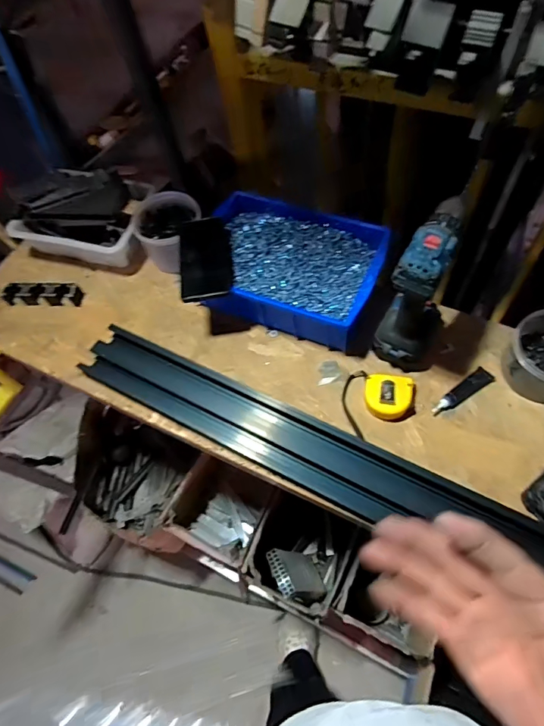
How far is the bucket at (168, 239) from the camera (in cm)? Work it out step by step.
Endpoints: (188, 194), (158, 269)
Real size: about 14.6 cm
Apparent size = sqrt((188 - 158)^2 + (269 - 194)^2) = 81 px
Focal length: about 440 px
Distance = focal length * real size / apparent size = 440 * 14.6 / 81 = 79.3 cm
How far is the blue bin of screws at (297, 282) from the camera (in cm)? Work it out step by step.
Endpoints: (213, 214), (388, 258)
Real size: about 29.7 cm
Apparent size = sqrt((388 - 213)^2 + (258 - 214)^2) = 180 px
Distance = focal length * real size / apparent size = 440 * 29.7 / 180 = 72.6 cm
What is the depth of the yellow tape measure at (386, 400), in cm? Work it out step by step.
Endpoints: (364, 396), (415, 396)
Real size: about 7.5 cm
Apparent size = 415 - 364 = 51 px
Distance = focal length * real size / apparent size = 440 * 7.5 / 51 = 64.7 cm
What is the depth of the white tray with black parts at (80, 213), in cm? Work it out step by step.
Endpoints: (5, 227), (133, 227)
Real size: about 23.6 cm
Apparent size = 133 - 5 = 128 px
Distance = focal length * real size / apparent size = 440 * 23.6 / 128 = 81.1 cm
